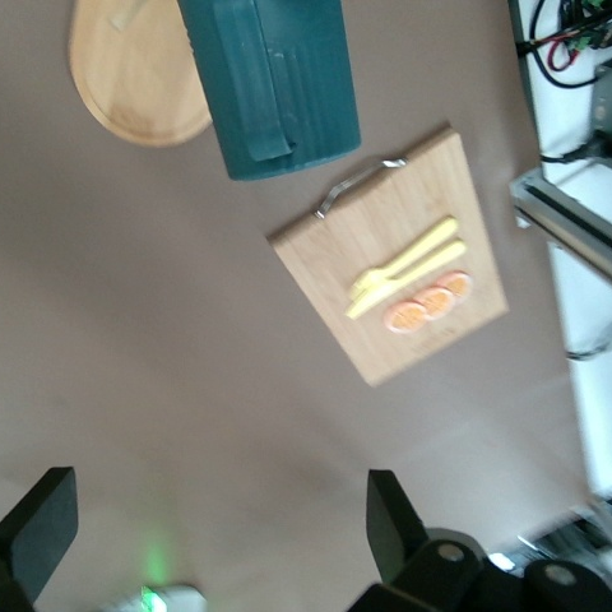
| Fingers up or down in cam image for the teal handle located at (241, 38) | up |
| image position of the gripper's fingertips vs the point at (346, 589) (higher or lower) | higher |
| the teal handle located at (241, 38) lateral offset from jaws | 0.006 m to the right |
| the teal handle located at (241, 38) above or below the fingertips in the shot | above |
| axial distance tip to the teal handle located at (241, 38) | 0.057 m |
